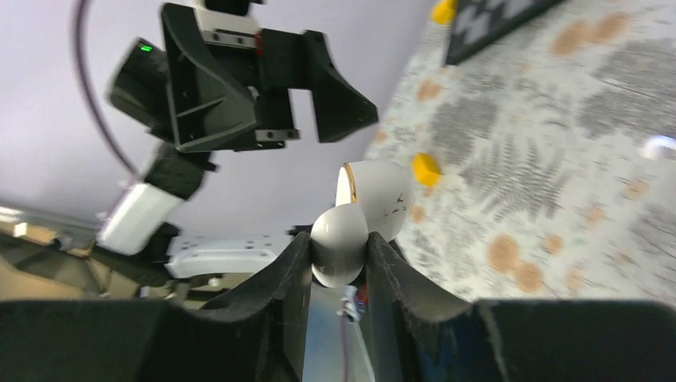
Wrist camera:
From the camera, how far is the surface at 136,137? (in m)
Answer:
Maybe 0.743 metres.
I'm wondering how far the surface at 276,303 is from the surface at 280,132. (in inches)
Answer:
Approximately 9.3 inches.
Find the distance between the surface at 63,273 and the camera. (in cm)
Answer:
Depth: 79.6 centimetres.
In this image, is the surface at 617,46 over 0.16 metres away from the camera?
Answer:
Yes
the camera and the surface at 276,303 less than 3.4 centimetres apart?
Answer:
No
